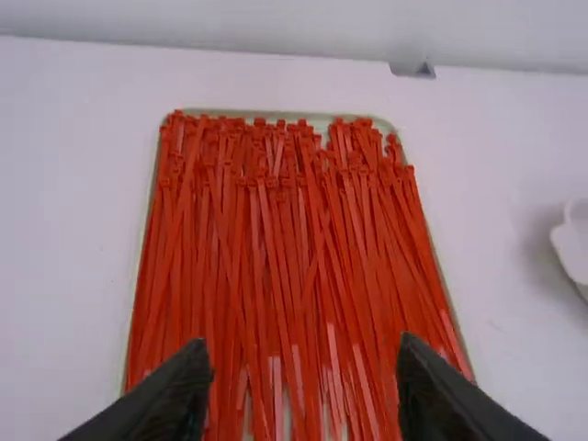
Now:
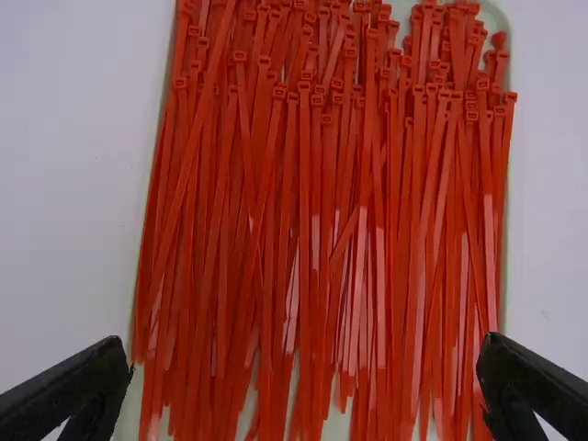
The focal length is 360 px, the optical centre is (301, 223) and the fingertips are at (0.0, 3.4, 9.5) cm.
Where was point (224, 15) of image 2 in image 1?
[195, 139]
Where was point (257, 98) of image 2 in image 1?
[225, 187]
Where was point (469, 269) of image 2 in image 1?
[413, 280]
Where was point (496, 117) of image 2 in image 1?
[404, 181]
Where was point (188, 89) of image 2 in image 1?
[171, 187]
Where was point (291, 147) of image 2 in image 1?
[256, 219]
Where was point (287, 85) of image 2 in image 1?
[246, 178]
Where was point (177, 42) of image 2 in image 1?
[161, 159]
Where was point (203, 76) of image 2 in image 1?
[182, 177]
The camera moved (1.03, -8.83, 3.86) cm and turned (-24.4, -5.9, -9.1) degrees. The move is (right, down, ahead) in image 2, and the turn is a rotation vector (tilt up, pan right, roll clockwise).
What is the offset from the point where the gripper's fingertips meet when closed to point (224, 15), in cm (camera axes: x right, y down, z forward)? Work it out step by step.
Match in image 1: (195, 139)
Lens distortion: small
Without the rotation = (195, 139) rotated by (24.4, 5.9, 9.1) degrees = (246, -66)
Parallax in y = -66 - 15 = -81 px
Pixels from centre = -66 - 223 = -289 px
Depth = (focal length · move down - pixels from centre · move ahead) / parallax = (360 · (-8.83) - (-289) · 3.86) / (-81) = (-3178.8 - (-1115.54)) / (-81) = -2063.26 / (-81) = 25.5 cm
Right of the camera ≈ -5.5 cm
Down from the camera ≈ -15.0 cm
Offset = (right, down, depth) - fingertips = (-5.5, -15.0, 25.5) - (0.0, 3.4, 9.5) = (-5.5, -18.4, 16.0) cm
Between the fingers? no
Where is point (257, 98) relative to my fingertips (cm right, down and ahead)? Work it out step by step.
Match in image 1: (225, 187)
Lens distortion: small
Without the rotation = (225, 187) rotated by (24.4, 5.9, 9.1) degrees = (276, 6)
Parallax in y = 6 - 98 = -92 px
Pixels from centre = 6 - 223 = -217 px
Depth = (focal length · move down - pixels from centre · move ahead) / parallax = (360 · (-8.83) - (-217) · 3.86) / (-92) = (-3178.8 - (-837.62)) / (-92) = -2341.18 / (-92) = 25.4 cm
Right of the camera = (x - centre x) · depth / focal length = (257 - 301) · 25.4 / 360 = -3.1 cm
Down from the camera = (y - centre y) · depth / focal length = (98 - 223) · 25.4 / 360 = -8.8 cm
Offset = (right, down, depth) - fingertips = (-3.1, -8.8, 25.4) - (0.0, 3.4, 9.5) = (-3.1, -12.2, 15.9) cm
Between the fingers? no
